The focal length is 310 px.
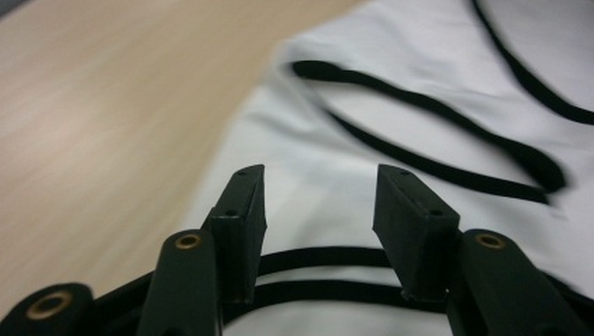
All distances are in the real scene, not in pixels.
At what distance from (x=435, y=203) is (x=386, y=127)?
11.1cm

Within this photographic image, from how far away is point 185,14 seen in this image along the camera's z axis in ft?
0.792

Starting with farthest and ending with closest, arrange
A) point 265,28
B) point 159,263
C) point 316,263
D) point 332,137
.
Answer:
point 265,28
point 332,137
point 316,263
point 159,263

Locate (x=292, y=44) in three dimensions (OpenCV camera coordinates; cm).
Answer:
(-0.4, -8.9, 21.9)

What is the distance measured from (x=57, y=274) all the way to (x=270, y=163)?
12.2 cm

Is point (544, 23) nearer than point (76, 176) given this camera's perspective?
No

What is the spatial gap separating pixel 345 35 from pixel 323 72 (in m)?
0.039

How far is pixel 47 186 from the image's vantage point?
0.177m

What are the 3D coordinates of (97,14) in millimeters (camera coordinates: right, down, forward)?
(-164, -126, 249)

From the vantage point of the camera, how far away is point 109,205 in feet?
0.553

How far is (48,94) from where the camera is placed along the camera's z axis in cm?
21.0

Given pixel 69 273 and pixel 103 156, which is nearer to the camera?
pixel 69 273

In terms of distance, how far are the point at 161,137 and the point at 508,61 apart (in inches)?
8.98

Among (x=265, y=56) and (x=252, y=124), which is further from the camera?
(x=265, y=56)

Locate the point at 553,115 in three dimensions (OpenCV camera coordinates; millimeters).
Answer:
(149, -30, 176)

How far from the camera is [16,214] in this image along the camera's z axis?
17.0cm

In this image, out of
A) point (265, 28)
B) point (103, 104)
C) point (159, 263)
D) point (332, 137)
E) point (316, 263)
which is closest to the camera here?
point (159, 263)

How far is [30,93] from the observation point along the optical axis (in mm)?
212

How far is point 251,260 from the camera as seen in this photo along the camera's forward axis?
0.078 m

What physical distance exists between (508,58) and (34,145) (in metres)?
0.310

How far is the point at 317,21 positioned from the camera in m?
0.228

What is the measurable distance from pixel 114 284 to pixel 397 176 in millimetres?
144

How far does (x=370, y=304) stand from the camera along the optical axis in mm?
136
